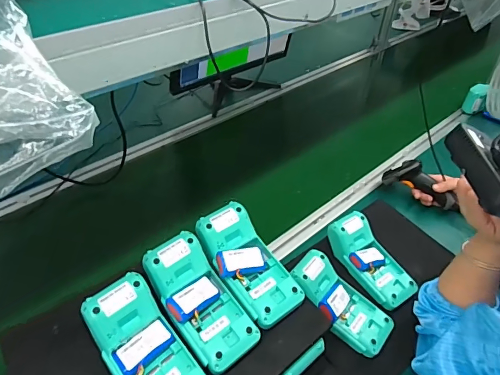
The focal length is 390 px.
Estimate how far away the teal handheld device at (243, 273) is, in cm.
55.4
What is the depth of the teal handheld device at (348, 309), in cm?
64.6
